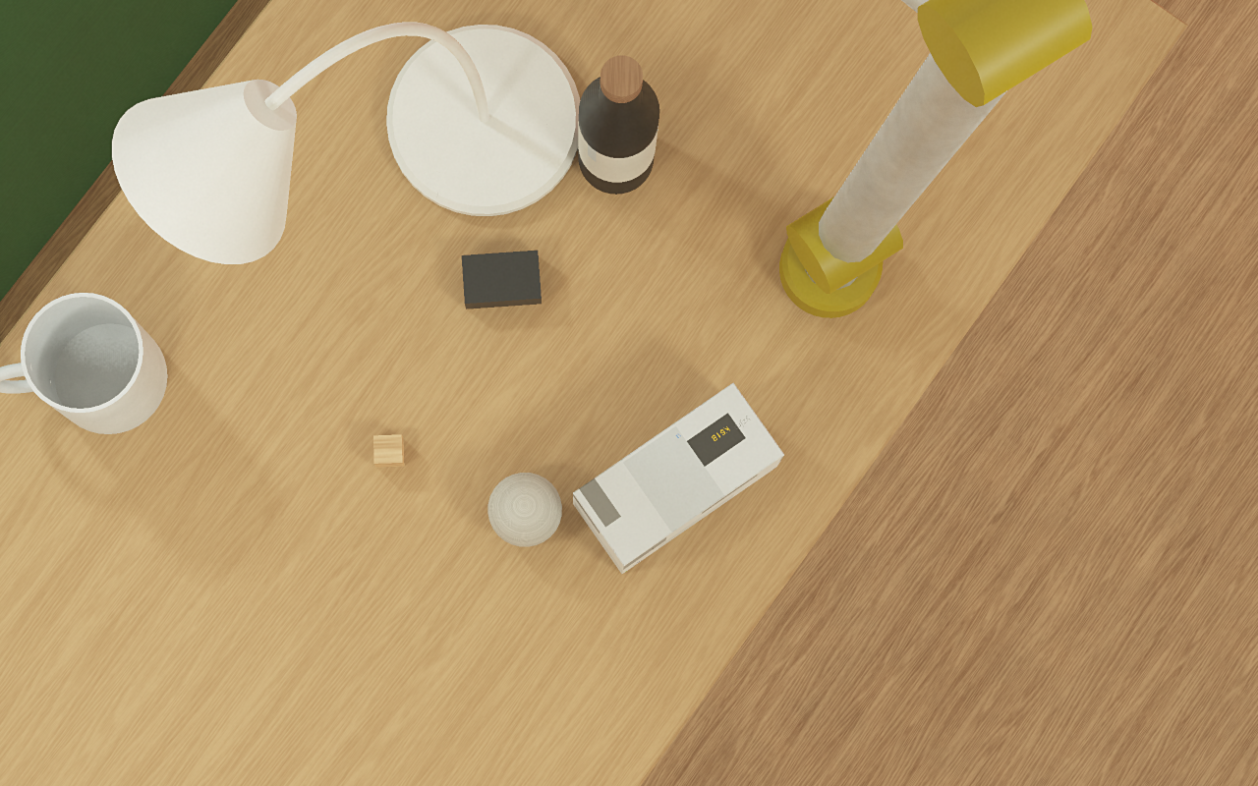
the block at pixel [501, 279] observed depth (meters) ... 1.96
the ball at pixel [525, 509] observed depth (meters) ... 1.90
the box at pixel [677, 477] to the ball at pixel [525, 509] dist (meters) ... 0.12
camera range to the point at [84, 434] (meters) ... 1.96
